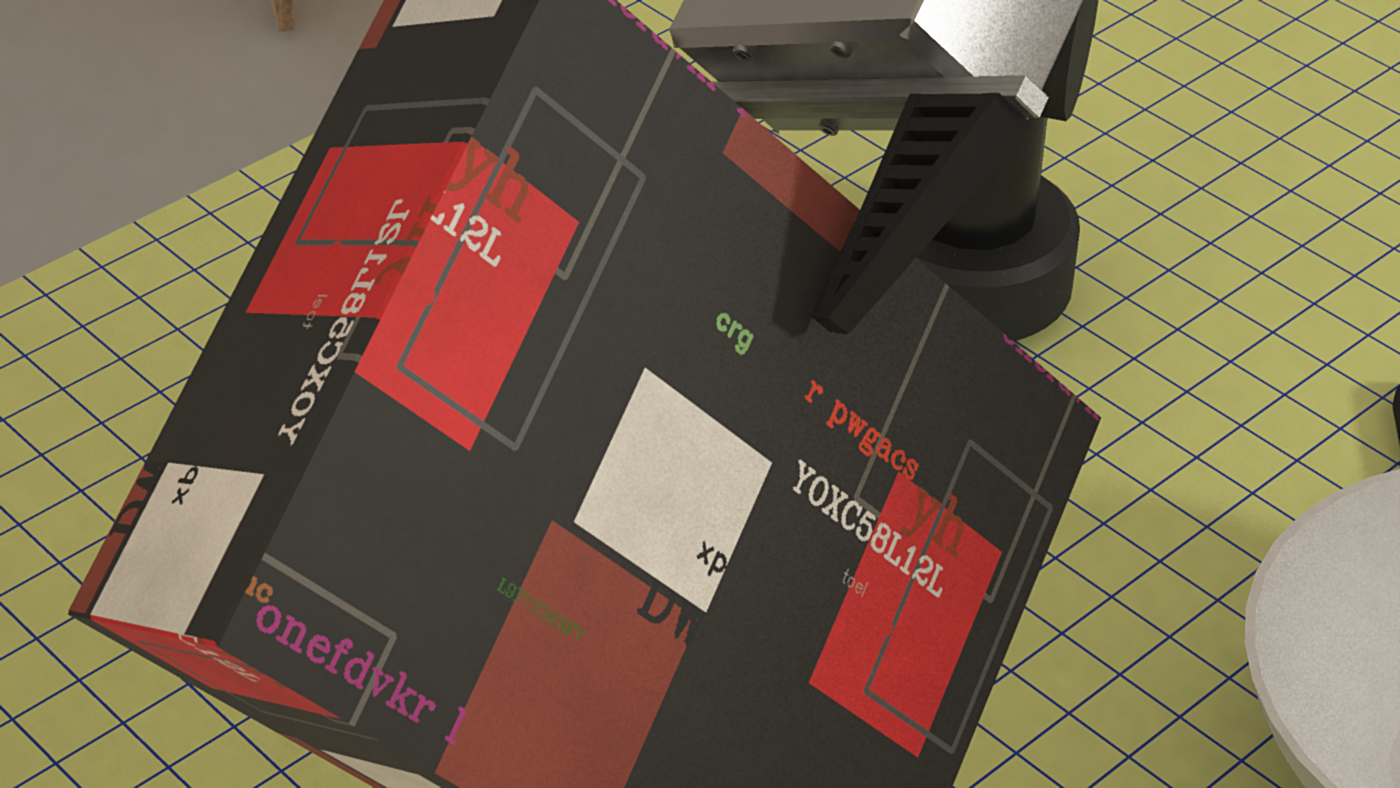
Pixel (1186, 275) vs pixel (1001, 417): is the first one nearer the camera? Answer yes or no.
No.

I want to know how far pixel (1009, 251) is from pixel (1001, 417).
33.7 cm.

From this vantage point, how far off is pixel (784, 135)?
108.8 cm.

